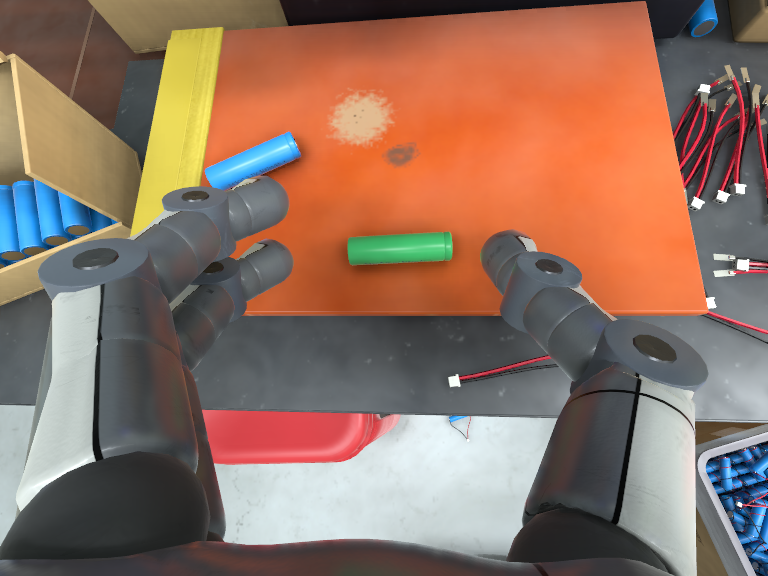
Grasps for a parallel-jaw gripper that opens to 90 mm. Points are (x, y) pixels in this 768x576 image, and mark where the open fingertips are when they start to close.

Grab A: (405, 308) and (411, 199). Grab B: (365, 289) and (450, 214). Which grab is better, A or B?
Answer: A

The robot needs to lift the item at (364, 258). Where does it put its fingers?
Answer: [[398, 219], [400, 286]]

